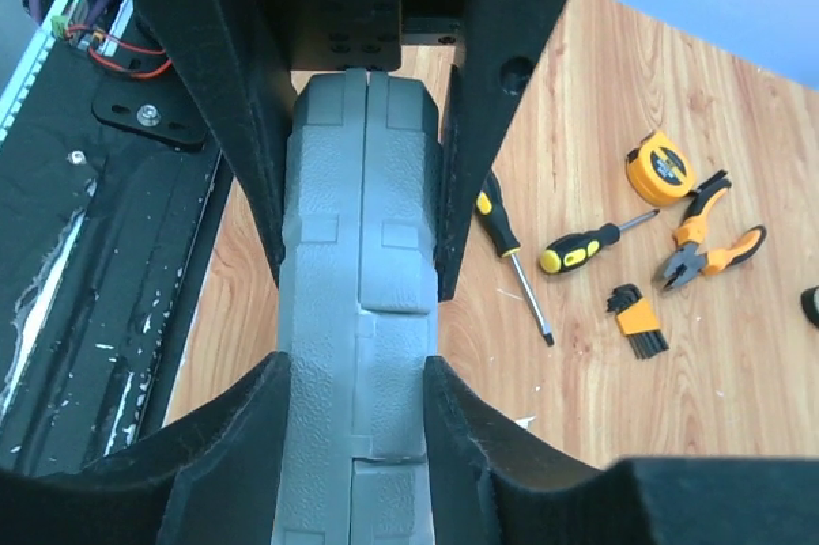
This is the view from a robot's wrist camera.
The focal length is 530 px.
- From the wrist camera view, is the screwdriver located at [490, 207] on the gripper's left side? Write 1 for yes and 0 for no.
- 0
- How far forward along the tool axis does the screwdriver located at [490, 207] sit relative to the gripper's fingertips in centimeters? Reply in plain English.
- The axial distance from the jaws to the screwdriver located at [490, 207] is 22.3 centimetres.
